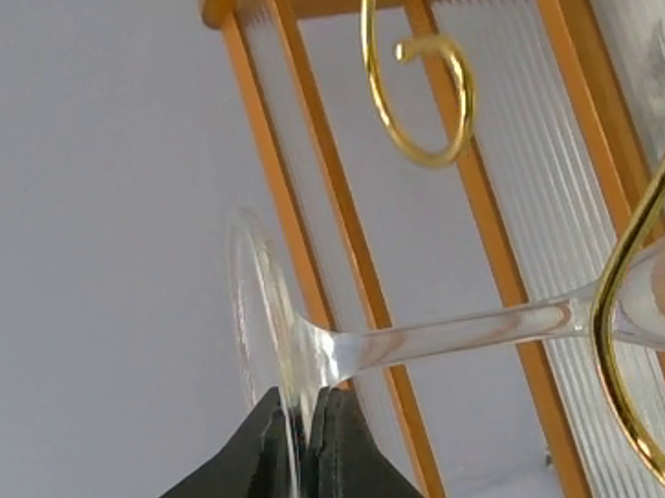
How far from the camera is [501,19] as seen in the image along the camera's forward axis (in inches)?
21.62

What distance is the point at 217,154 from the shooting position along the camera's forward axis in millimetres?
541

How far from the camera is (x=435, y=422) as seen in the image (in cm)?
70.4

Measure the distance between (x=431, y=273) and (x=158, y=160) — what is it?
24.2cm

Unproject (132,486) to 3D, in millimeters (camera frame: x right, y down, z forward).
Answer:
(-168, 199, 588)

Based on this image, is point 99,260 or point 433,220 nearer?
point 99,260

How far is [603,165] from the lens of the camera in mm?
375

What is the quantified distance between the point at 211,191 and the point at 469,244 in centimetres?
22.5

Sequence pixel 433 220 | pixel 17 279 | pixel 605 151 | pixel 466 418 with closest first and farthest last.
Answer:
1. pixel 605 151
2. pixel 17 279
3. pixel 433 220
4. pixel 466 418

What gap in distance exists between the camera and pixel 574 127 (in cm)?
56.2

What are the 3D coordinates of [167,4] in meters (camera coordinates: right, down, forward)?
(-0.110, -0.163, 0.499)

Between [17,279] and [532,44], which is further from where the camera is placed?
[532,44]

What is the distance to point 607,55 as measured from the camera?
564mm

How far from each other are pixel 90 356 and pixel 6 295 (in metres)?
0.076

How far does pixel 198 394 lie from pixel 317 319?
0.198 meters

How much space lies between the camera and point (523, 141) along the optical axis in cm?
53.4

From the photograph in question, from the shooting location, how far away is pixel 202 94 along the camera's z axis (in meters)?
0.524

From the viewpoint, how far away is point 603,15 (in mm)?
566

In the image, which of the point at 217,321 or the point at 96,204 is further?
the point at 217,321

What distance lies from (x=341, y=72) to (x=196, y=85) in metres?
0.104

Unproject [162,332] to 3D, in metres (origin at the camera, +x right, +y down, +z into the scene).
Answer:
(-0.134, 0.066, 0.564)

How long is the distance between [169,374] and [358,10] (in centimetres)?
31.1

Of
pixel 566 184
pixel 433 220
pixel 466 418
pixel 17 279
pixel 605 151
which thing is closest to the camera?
pixel 605 151
